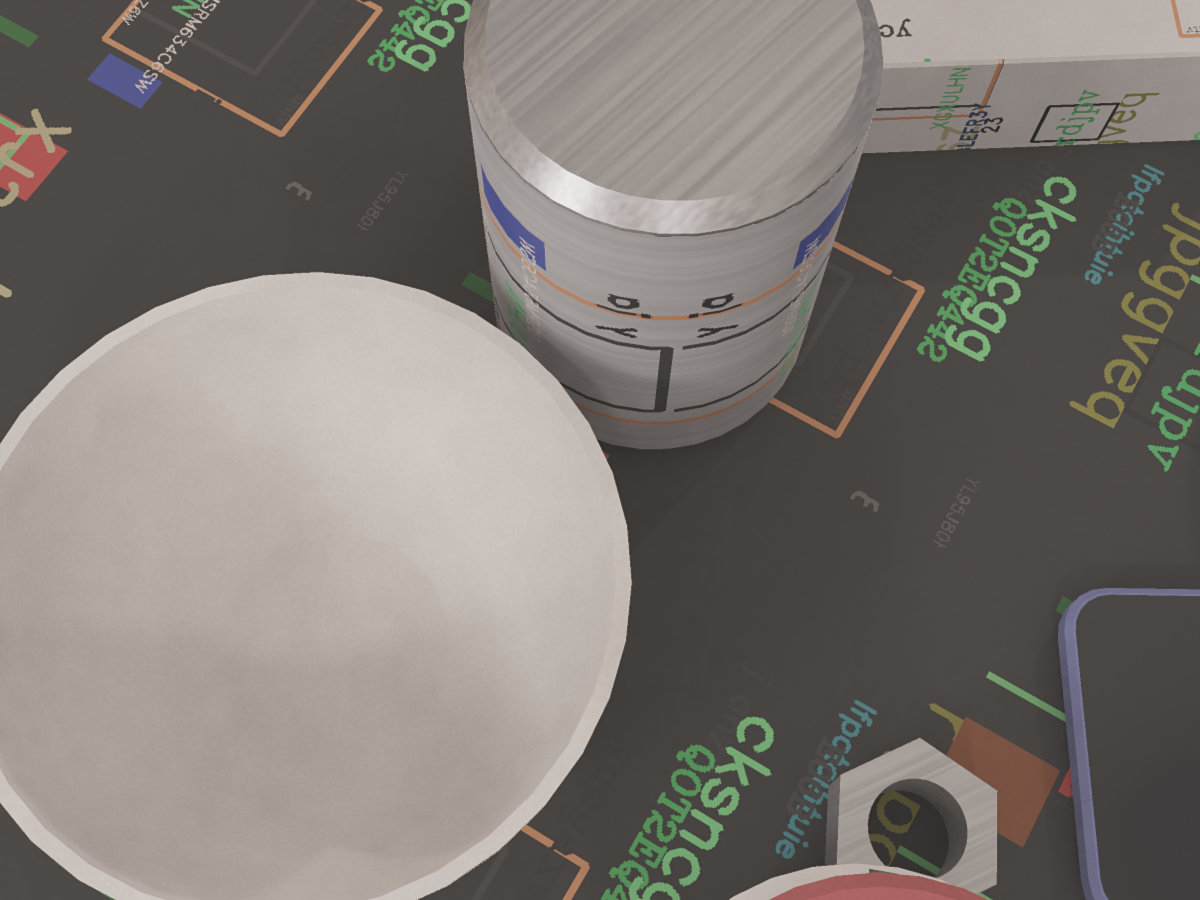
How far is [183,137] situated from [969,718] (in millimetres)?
237

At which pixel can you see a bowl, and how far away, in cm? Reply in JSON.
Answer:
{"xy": [300, 596], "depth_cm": 33.5}

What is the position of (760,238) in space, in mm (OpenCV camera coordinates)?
(28, -37, 261)

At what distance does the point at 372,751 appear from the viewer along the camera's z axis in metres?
0.323

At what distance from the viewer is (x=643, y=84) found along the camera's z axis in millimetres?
259

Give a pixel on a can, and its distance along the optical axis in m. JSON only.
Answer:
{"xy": [666, 193], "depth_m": 0.251}

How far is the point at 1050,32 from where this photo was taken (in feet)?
1.147

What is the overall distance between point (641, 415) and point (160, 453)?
10.4 cm

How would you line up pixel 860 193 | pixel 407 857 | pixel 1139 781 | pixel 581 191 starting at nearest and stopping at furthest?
pixel 581 191, pixel 407 857, pixel 1139 781, pixel 860 193

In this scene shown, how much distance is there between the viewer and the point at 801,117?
25.7cm

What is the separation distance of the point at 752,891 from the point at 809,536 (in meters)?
0.137

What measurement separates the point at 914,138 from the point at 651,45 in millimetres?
134

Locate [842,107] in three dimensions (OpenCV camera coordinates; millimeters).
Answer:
(41, -58, 257)

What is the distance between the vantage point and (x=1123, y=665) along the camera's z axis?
1.072ft

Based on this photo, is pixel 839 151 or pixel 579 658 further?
pixel 579 658

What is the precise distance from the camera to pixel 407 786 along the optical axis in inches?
12.49

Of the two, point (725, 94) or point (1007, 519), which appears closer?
point (725, 94)

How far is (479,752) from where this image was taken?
12.41 inches

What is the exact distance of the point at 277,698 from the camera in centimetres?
32.7
